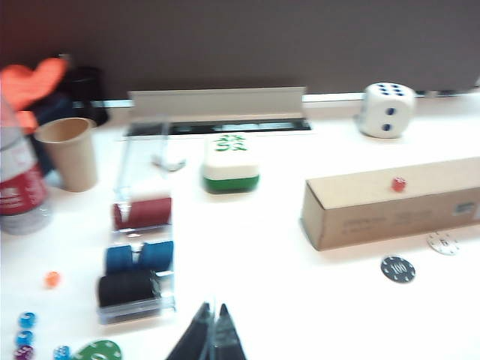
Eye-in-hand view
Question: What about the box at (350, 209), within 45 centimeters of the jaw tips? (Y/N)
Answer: Y.

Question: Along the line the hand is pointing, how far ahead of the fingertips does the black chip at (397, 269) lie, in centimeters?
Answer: Approximately 23.7 centimeters.

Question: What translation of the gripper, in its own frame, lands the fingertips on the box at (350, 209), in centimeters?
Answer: 12.7 centimeters to the right; 14.1 centimeters down; 26.6 centimeters forward.

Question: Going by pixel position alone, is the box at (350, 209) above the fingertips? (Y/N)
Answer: Y.

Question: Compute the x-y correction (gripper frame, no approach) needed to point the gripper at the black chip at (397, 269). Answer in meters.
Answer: 0.184 meters to the right; 0.205 meters down.

